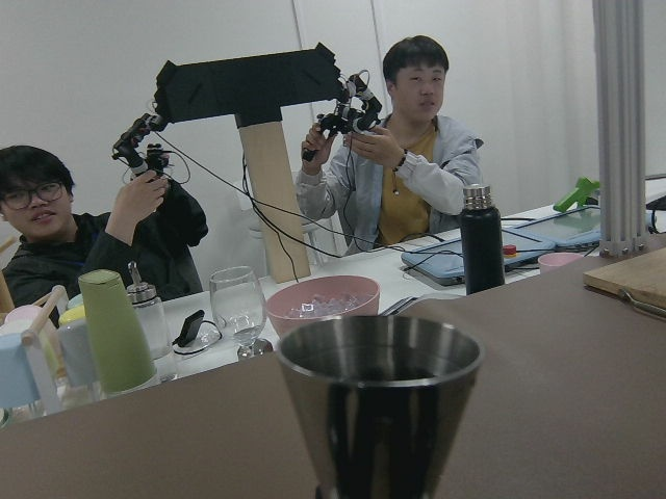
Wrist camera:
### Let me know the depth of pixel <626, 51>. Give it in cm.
The depth is 67.1 cm.

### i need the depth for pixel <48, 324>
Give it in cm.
Roughly 71.7 cm.

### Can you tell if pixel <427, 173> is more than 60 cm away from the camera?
yes

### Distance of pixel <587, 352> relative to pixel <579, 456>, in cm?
Best guess: 16.6 cm.

